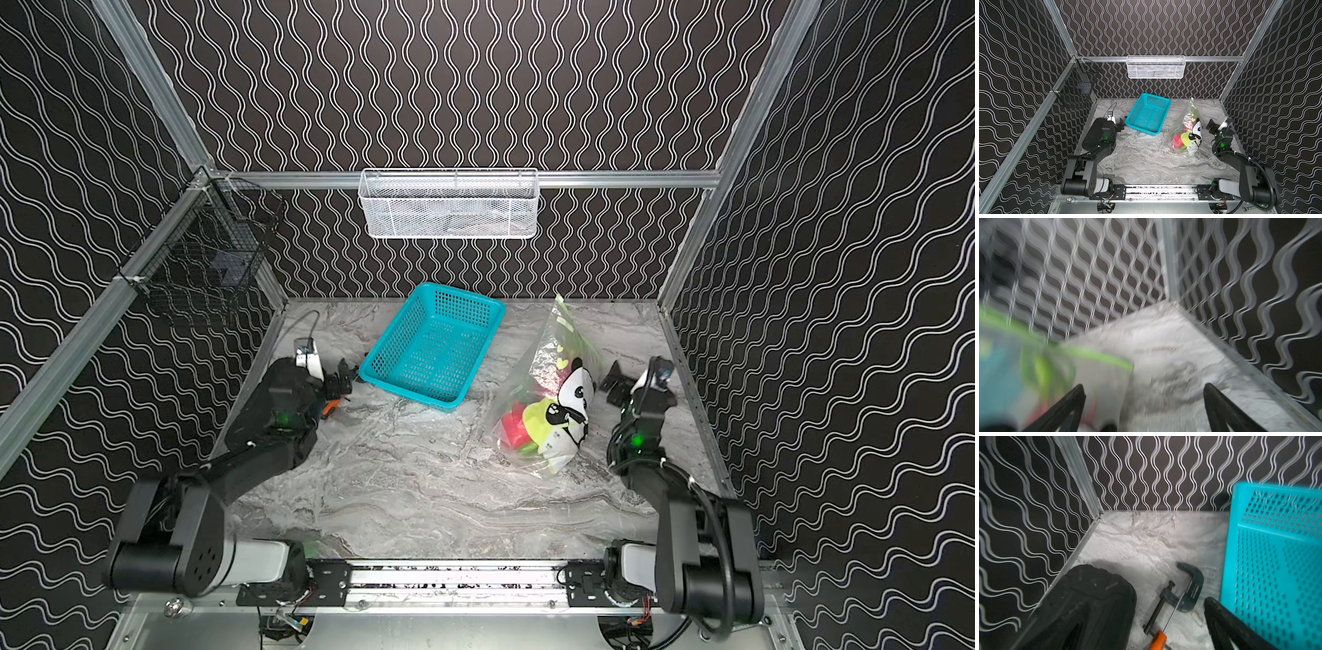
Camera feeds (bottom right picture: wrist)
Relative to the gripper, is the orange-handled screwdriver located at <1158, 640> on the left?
nope

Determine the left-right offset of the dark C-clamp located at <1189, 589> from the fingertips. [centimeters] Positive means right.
+8

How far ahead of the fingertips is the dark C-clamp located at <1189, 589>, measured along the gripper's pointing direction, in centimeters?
10

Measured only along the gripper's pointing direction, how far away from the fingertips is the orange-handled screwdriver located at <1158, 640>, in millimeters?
30

